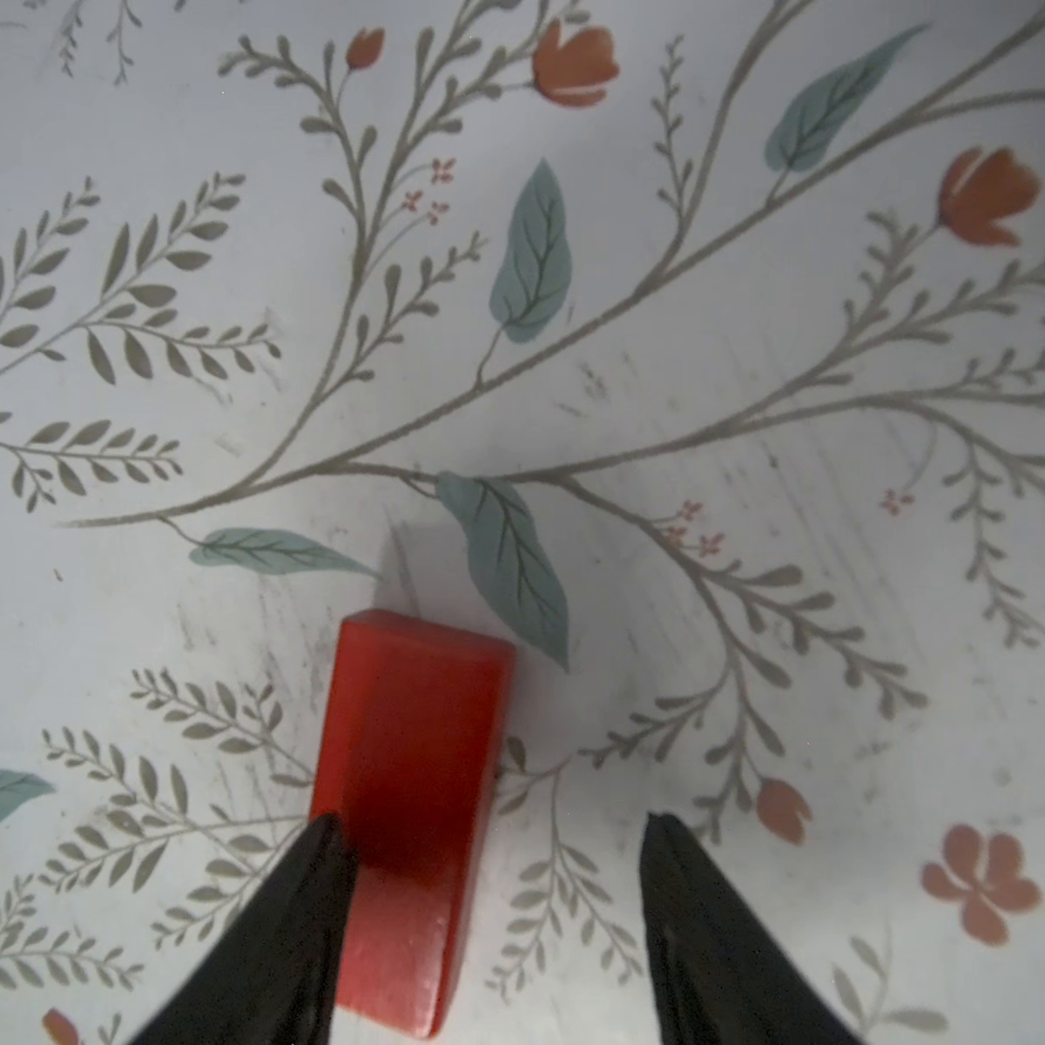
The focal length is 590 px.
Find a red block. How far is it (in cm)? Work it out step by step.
Location: (418, 694)
Edges: (311, 808), (483, 837)
Size in the image = sqrt((483 - 311)^2 + (837 - 808)^2) = 174 px
Physical size ≈ 3.0 cm
Depth = focal length * physical size / size in the image = 590 * 3.0 / 174 = 10.2 cm
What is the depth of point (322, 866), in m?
0.08
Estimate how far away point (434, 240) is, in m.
0.12
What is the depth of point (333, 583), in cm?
11.7
